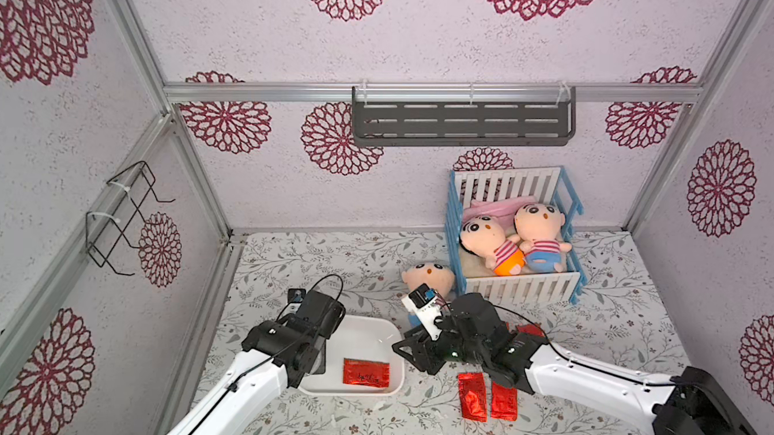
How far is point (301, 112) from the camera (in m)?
0.999
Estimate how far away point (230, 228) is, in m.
1.270
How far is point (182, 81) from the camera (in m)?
0.941
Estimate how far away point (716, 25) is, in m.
0.868
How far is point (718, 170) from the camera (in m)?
0.943
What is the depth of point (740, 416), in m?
0.473
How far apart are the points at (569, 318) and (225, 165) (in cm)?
95.7
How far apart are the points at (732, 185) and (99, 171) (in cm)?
125.0
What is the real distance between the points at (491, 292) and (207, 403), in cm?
70.8
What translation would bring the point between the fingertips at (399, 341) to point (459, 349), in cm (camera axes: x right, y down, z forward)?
10.2, -0.4, -10.3
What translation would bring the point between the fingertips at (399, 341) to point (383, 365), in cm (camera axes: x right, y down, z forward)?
-3.7, 7.5, 12.9
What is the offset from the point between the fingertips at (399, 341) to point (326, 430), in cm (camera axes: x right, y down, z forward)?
-15.1, 19.2, 6.1
